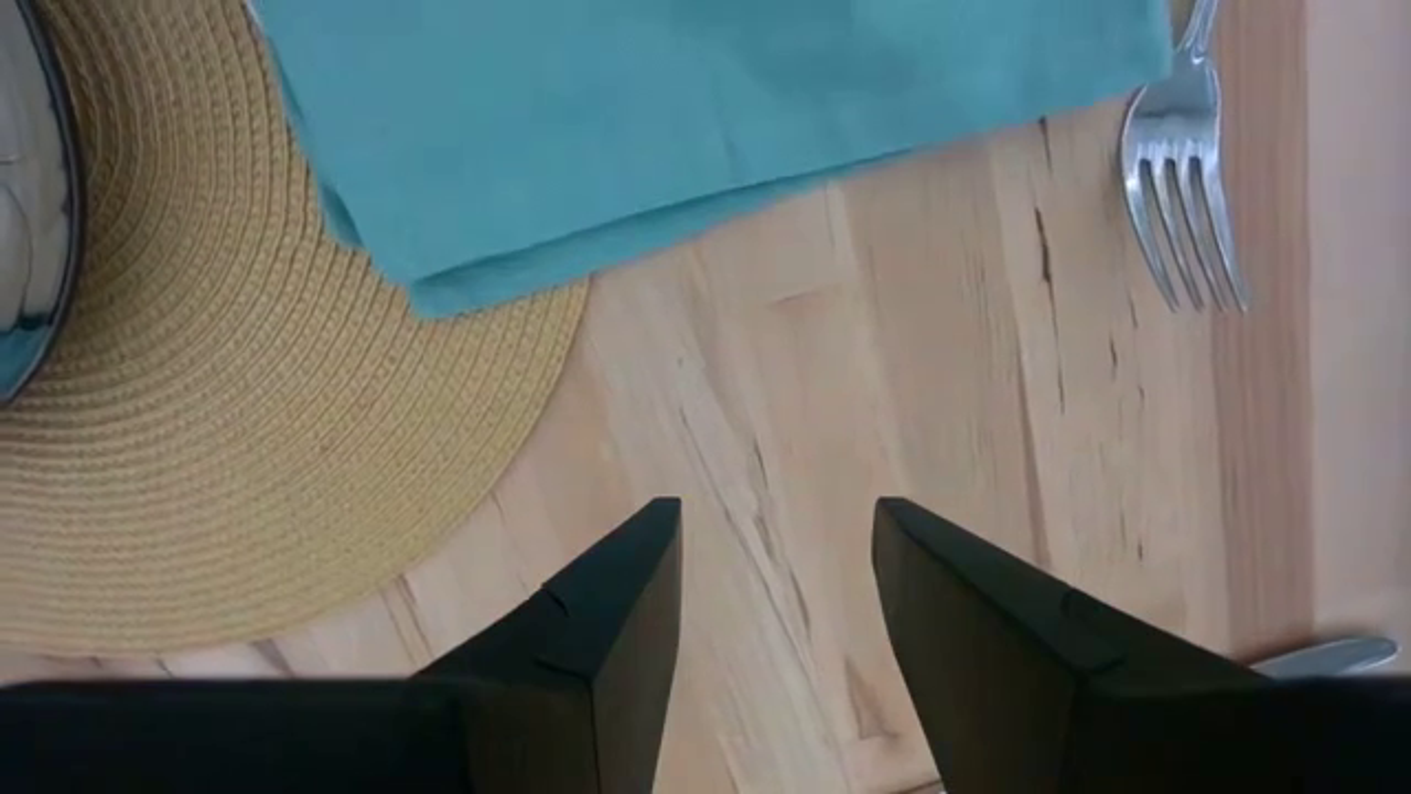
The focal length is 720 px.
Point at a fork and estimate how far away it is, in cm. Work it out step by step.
Pixel: (1182, 199)
Opposite edges: (1118, 166), (1219, 155)
Size in pixels = √((1219 - 1118)² + (166 - 155)²) = 102 px
True size ≈ 2.8 cm
Distance from the camera = focal length · true size / size in pixels = 720 · 2.8 / 102 = 19.8 cm
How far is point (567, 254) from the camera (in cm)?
21.2
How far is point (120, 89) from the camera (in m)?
0.198
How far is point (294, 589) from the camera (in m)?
0.249
